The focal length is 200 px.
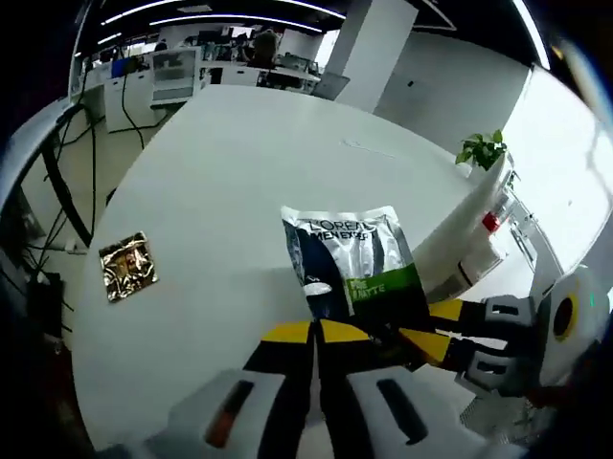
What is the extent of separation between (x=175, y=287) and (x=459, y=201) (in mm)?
727

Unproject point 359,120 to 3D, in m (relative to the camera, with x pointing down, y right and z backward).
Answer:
(-0.472, 0.213, -0.758)

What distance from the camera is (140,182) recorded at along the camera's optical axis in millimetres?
202

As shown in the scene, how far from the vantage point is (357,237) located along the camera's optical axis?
16.1 cm

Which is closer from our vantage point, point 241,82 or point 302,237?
point 302,237

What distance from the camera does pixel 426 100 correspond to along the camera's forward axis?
2258 mm

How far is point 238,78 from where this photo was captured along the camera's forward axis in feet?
5.256

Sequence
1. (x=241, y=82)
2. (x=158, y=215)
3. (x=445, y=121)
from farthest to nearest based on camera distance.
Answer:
(x=445, y=121) > (x=241, y=82) > (x=158, y=215)

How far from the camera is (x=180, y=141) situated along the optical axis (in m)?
0.291

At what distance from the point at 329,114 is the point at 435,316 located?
0.733m

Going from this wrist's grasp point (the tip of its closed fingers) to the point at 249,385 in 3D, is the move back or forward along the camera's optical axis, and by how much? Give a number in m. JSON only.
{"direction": "back", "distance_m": 0.076}

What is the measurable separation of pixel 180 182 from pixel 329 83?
2.120 meters

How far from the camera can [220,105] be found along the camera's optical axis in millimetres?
460

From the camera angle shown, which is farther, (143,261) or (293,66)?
(293,66)

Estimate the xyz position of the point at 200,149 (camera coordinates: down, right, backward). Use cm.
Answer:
(-13.6, -18.5, -28.7)

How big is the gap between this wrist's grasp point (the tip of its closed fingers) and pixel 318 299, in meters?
0.014

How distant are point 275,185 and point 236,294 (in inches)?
6.43

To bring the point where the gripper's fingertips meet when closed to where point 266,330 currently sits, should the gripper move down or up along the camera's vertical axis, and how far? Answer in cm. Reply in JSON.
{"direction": "down", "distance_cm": 3.1}

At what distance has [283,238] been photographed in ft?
0.711

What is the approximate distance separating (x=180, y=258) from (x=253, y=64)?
2.417 m

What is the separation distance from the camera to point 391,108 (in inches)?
115.30

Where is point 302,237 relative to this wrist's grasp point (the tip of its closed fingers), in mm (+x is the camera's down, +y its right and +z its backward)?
(-45, -3, -26)

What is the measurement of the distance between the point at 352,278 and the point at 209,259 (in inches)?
5.11

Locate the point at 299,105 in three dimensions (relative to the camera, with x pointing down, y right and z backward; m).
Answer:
(-0.456, -0.039, -0.641)

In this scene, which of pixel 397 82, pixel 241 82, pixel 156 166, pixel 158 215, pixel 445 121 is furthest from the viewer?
pixel 397 82

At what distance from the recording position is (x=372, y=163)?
43.8cm
